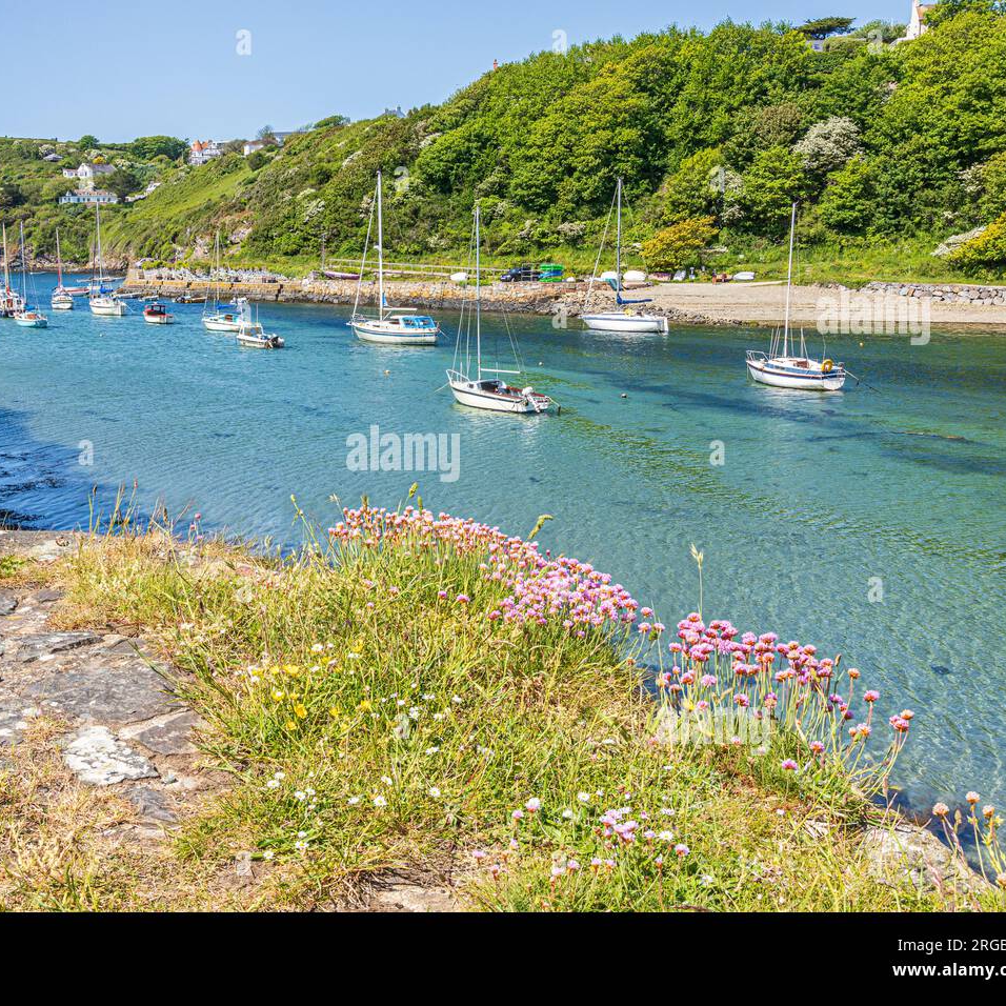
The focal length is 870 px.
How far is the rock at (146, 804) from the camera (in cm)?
398.2
